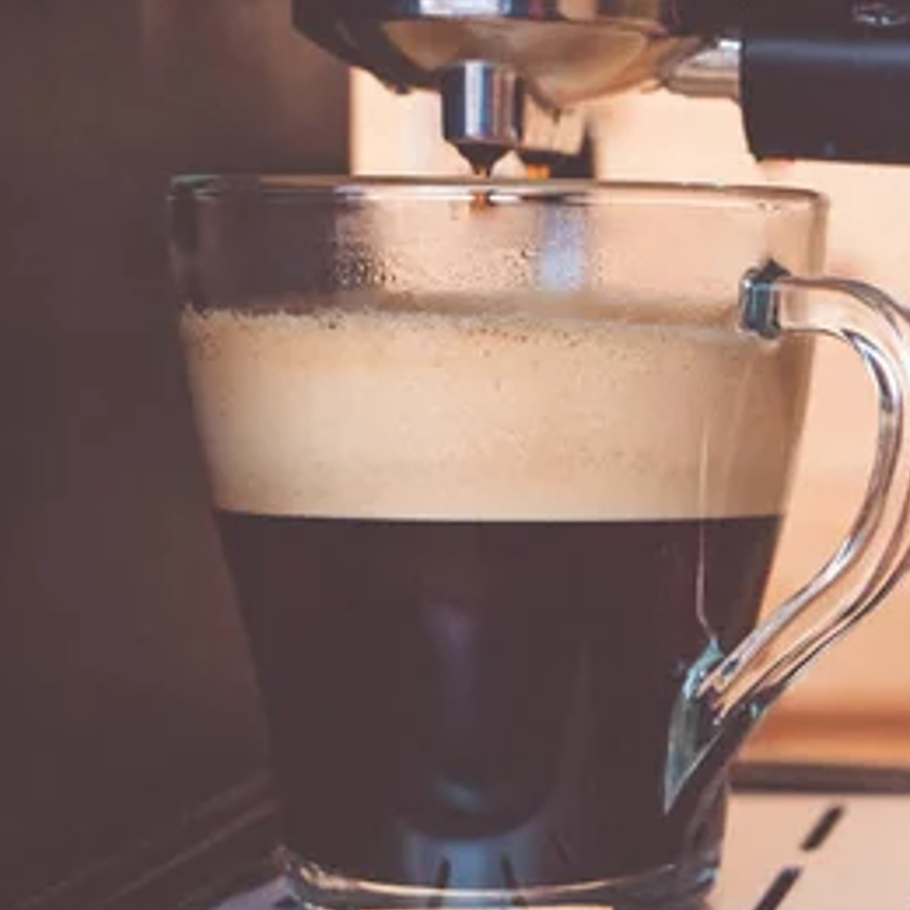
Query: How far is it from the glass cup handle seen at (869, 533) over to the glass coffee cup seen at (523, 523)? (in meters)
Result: 0.042
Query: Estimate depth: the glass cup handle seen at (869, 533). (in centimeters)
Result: 47.6
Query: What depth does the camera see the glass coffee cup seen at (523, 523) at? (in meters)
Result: 0.467
